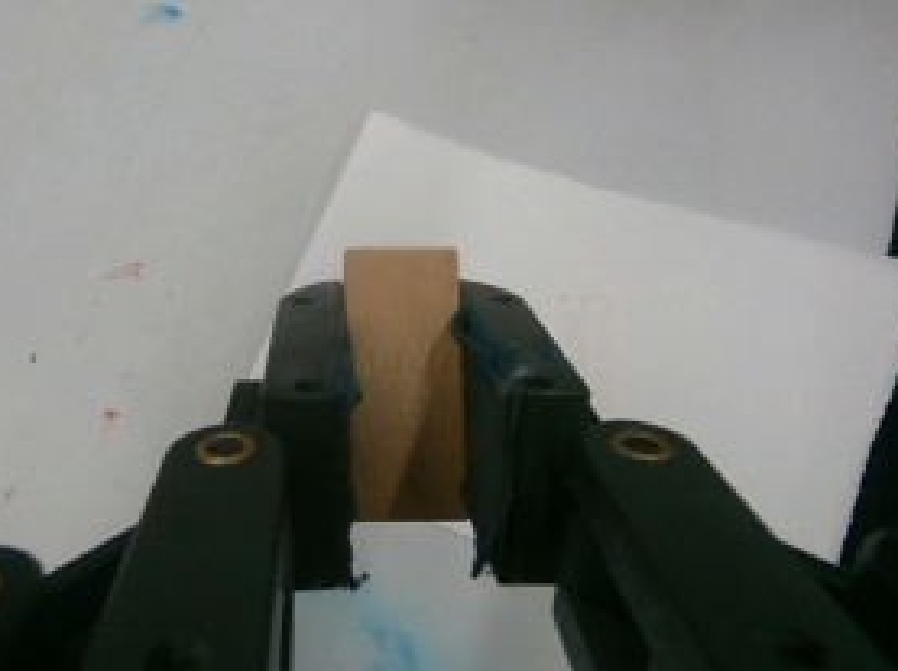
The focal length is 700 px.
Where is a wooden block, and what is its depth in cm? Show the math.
Location: (403, 380)
Endpoints: (400, 246), (410, 515)
Apparent size = sqrt((410 - 400)^2 + (515 - 246)^2) = 269 px
Physical size: about 3.9 cm
Depth = focal length * physical size / apparent size = 700 * 3.9 / 269 = 10.1 cm
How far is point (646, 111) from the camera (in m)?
0.201
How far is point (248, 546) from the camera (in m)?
0.063
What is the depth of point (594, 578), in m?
0.078
